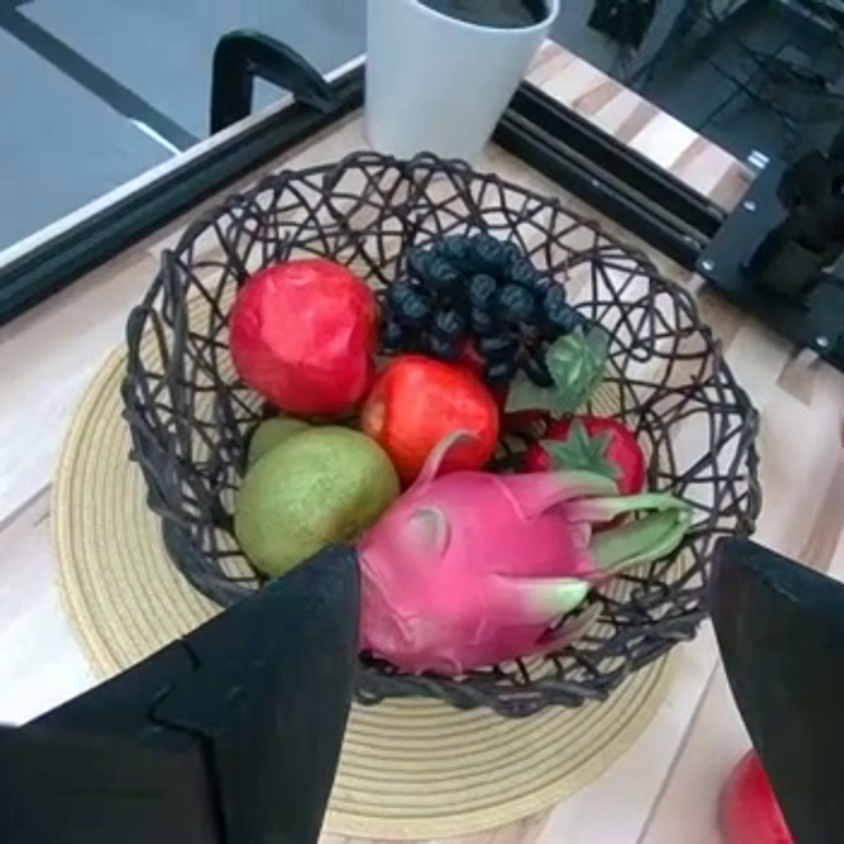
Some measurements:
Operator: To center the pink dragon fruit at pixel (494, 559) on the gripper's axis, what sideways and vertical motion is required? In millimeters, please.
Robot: right 1 / down 100
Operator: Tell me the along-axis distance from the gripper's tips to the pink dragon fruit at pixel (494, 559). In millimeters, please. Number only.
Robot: 190
